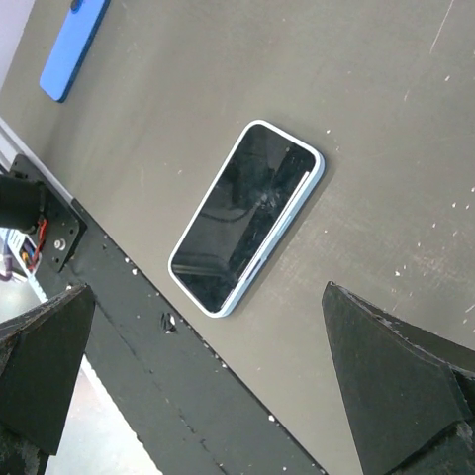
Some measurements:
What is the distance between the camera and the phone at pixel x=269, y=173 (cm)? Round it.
29
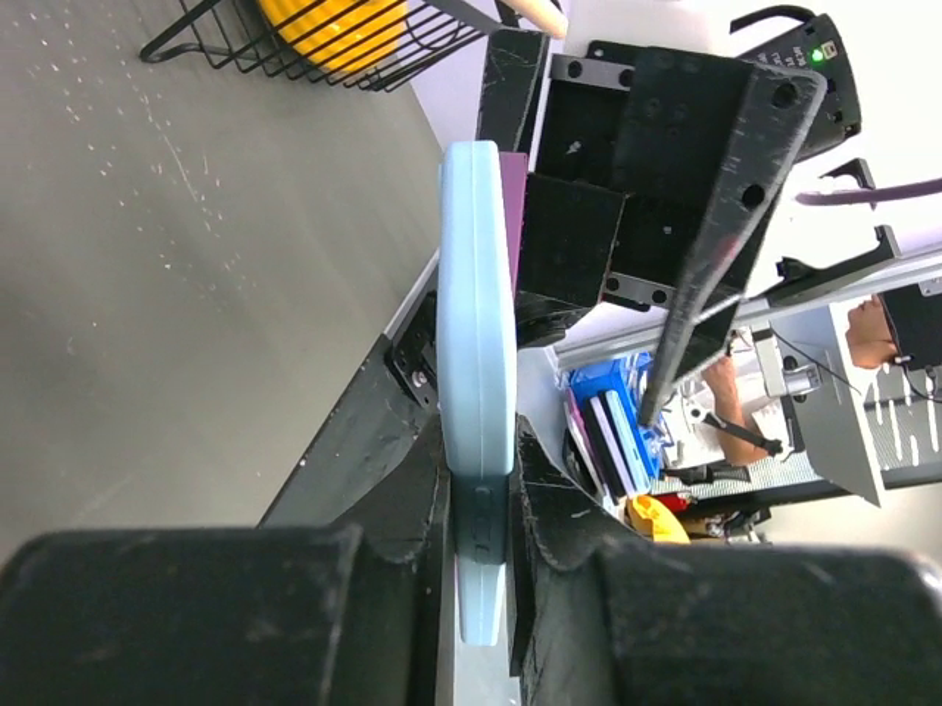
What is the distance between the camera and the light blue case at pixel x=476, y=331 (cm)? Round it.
9
